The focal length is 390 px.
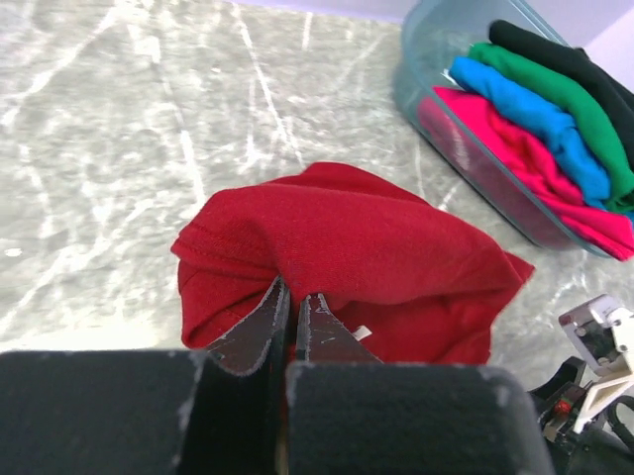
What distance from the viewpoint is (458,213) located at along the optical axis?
453mm

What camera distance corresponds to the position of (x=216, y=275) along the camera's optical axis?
0.507 ft

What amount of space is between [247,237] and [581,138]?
0.37 metres

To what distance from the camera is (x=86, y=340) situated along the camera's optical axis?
294 mm

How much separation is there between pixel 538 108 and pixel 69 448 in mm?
449

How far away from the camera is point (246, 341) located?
0.08m

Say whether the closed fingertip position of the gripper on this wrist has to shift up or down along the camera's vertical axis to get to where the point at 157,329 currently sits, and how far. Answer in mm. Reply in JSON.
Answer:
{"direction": "down", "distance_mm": 54}

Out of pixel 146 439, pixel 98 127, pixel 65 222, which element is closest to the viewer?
pixel 146 439

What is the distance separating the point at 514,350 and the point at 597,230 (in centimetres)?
15.0

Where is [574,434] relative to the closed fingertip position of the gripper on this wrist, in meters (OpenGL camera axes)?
(0.158, -0.097, -0.077)

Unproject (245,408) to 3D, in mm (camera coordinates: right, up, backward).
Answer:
(-9, -21, -49)

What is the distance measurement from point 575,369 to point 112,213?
0.38 m

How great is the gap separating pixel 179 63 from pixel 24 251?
22.8 centimetres

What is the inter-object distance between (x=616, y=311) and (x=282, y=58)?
1.275ft

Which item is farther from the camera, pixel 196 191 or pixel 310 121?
pixel 310 121

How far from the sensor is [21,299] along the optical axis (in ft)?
0.94

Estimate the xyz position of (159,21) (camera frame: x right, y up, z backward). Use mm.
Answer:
(-162, 227, -398)

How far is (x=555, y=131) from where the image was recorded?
0.37 meters

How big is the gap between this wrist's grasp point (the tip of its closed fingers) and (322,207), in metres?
0.03

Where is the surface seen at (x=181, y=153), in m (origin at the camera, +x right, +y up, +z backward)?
(-0.126, 0.081, -0.364)

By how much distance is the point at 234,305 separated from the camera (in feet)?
0.50

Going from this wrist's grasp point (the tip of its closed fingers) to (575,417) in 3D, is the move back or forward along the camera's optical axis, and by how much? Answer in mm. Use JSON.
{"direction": "forward", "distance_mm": 82}

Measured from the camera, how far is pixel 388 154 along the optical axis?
445 millimetres

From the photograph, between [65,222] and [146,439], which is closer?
[146,439]

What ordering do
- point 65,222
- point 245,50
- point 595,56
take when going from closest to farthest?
point 65,222 → point 245,50 → point 595,56

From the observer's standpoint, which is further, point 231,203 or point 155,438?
point 231,203

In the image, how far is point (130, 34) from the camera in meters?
0.38
